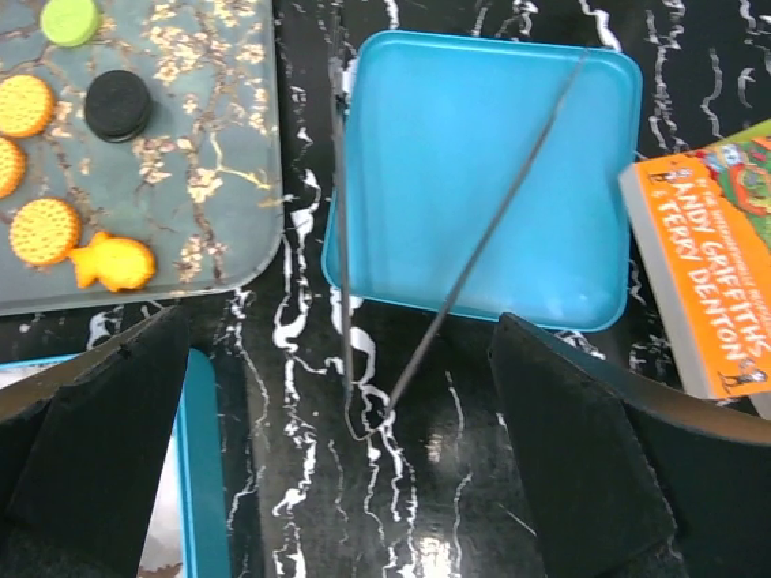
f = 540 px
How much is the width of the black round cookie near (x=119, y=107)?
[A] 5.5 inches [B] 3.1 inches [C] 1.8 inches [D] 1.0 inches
[C] 1.8 inches
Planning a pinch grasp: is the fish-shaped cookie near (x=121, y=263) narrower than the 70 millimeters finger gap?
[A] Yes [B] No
[A] Yes
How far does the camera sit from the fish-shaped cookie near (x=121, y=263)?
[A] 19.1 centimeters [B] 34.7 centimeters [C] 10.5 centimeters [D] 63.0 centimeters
[B] 34.7 centimeters
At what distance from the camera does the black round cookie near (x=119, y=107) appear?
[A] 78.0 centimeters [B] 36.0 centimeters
[B] 36.0 centimeters
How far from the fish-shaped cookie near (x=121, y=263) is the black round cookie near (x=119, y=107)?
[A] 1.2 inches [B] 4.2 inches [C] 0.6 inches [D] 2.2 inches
[B] 4.2 inches
